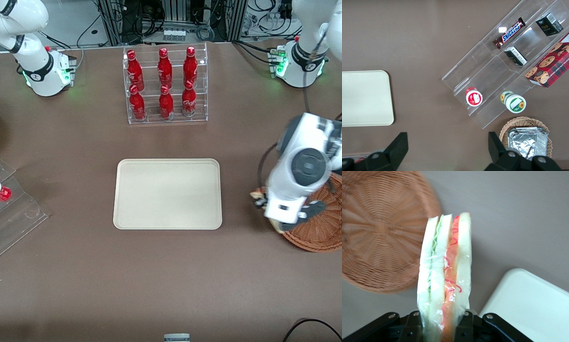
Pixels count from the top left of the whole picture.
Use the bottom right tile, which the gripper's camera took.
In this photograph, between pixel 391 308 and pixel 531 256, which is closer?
pixel 531 256

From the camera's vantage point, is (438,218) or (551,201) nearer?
(438,218)

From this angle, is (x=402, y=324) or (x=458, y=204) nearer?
(x=402, y=324)

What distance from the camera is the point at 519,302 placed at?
0.334 m

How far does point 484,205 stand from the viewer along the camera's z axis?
11.67 inches

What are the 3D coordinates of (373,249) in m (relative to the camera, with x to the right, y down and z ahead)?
(-0.202, -0.022, 0.335)

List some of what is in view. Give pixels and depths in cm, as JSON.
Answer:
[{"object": "tray", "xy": [526, 306], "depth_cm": 33.4}, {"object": "sandwich", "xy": [444, 277], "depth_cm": 10.8}]

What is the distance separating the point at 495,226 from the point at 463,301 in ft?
0.783

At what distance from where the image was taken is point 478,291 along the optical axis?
343 millimetres

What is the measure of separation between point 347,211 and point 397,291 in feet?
0.725

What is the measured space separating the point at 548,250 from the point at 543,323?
180mm

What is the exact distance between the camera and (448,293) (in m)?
0.104

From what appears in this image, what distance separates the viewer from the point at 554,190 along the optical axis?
10.84 inches

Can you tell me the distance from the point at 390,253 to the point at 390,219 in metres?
0.082

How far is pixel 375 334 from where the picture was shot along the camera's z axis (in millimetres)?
89

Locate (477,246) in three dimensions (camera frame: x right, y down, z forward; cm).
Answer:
(4.8, -2.8, 31.8)

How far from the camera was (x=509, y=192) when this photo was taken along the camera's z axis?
0.285 metres

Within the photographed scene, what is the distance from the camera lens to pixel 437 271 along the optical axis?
0.111m
